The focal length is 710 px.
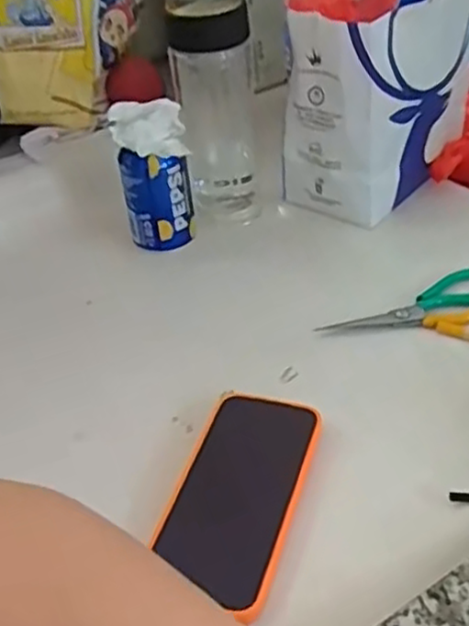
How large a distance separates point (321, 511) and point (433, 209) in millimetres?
414

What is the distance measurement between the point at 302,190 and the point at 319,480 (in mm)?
366

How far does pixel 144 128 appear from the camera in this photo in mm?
655

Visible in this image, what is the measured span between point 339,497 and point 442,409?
11.0 centimetres

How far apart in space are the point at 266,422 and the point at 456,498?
14.2cm

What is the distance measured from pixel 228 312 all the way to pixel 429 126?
0.980 feet

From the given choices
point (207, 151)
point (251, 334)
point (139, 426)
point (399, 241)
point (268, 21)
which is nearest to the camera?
point (139, 426)

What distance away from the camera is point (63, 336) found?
71.2 cm

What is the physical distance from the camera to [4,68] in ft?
2.693

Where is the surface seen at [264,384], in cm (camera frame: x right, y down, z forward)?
(2.5, 5.7, 56.9)

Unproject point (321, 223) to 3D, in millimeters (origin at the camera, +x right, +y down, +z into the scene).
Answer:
(93, -95, 750)

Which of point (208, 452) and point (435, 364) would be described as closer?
point (208, 452)

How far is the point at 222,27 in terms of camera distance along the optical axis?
0.664 m

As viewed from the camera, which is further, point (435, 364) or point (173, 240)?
point (173, 240)

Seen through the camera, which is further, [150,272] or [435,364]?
[150,272]

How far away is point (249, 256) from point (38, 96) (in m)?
0.321

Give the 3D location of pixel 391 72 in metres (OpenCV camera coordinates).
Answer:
(0.145, -0.222, 0.652)

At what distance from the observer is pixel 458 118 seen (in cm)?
80.2

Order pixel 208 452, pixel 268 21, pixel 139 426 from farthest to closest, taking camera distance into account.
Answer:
pixel 268 21, pixel 139 426, pixel 208 452

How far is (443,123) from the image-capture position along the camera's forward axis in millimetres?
762

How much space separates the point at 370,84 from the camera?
64.8 cm

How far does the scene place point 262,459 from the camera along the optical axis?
48.9 centimetres

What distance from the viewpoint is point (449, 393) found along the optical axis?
535 millimetres
